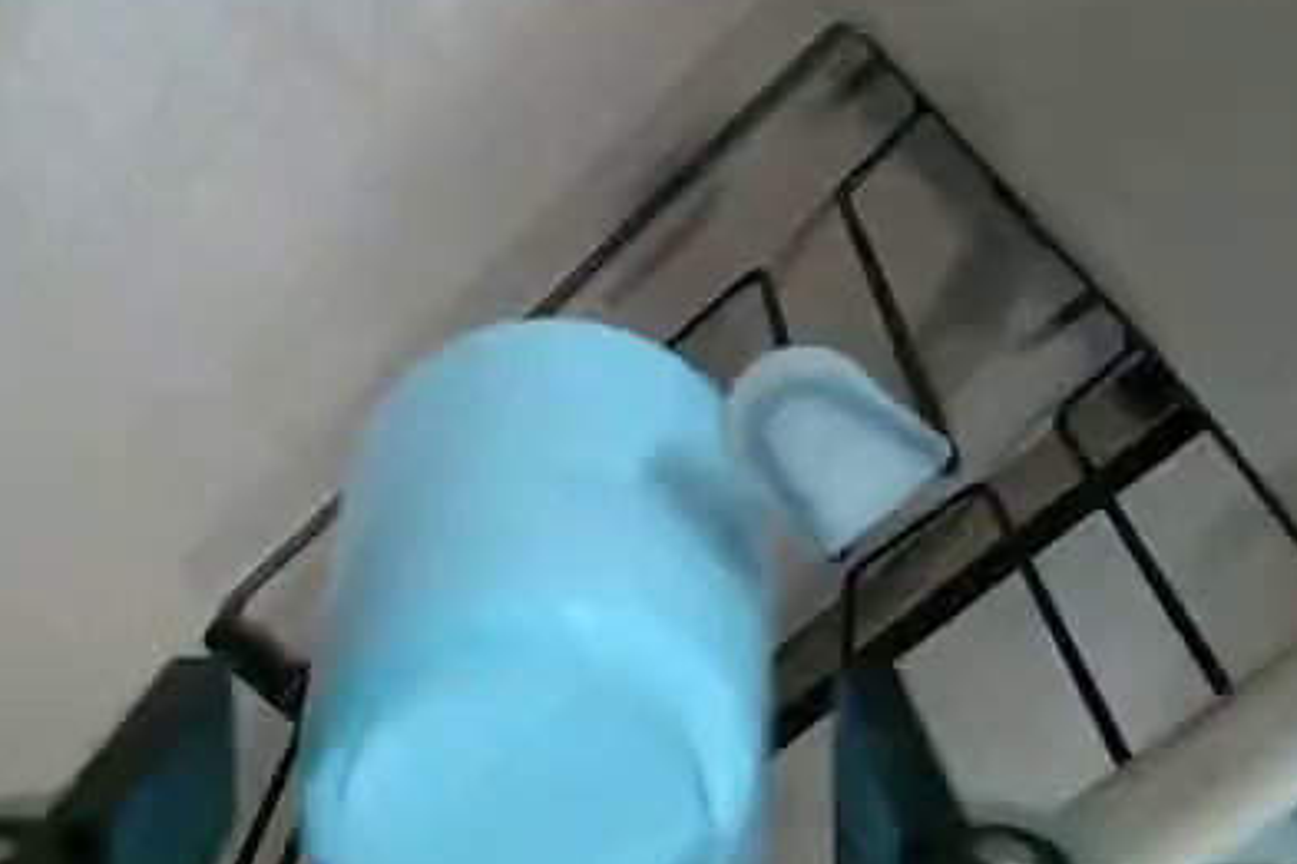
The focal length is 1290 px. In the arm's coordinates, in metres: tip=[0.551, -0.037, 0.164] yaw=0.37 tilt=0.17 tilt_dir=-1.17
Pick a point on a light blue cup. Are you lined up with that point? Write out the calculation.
Light blue cup: at (537, 633)
Going straight down, the gripper lands at: (540, 706)
Offset right in the picture ≈ 0.001 m
Offset up in the picture ≈ 0.014 m
Picture right, in the arm's axes = (cos(yaw), sin(yaw)) = (cos(0.37), sin(0.37)) = (0.932, 0.362)
Picture up, in the arm's axes = (-sin(yaw), cos(yaw)) = (-0.362, 0.932)
Move = offset right * picture right + offset up * picture up = 0.001 * (0.932, 0.362) + 0.014 * (-0.362, 0.932) = (-0.004, 0.013) m
Goal = tip + move = (0.551, -0.037) + (-0.004, 0.013) = (0.547, -0.024) m
Distance to move = sqrt((-0.004)^2 + 0.013^2) = 0.014 m
Lined up (within 0.02 m)? 0.014 < 0.02, so yes
